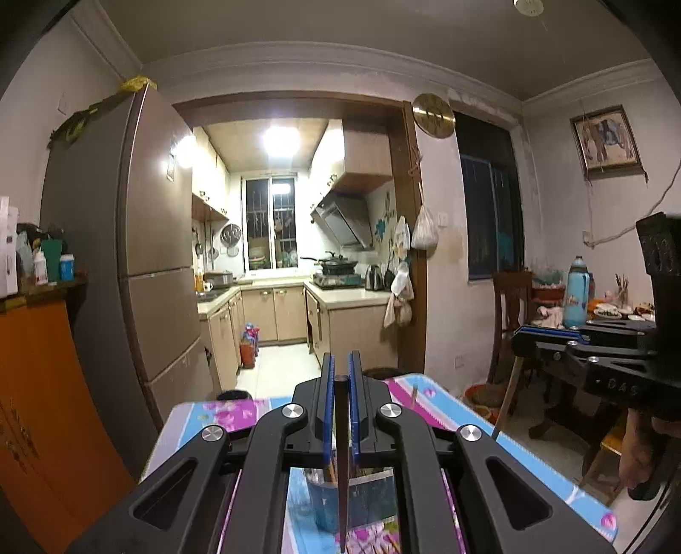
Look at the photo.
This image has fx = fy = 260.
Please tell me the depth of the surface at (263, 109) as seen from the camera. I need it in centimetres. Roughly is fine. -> Estimated at 132 centimetres.
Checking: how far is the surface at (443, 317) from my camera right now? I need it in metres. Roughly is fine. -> Approximately 1.62 metres.
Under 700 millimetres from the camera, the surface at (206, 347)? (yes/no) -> No
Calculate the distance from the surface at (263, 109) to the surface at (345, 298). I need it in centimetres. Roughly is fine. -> My estimate is 141 centimetres.
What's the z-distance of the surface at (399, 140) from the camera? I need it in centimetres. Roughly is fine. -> Around 152 centimetres.
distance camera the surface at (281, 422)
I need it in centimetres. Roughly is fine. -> Roughly 7 centimetres.
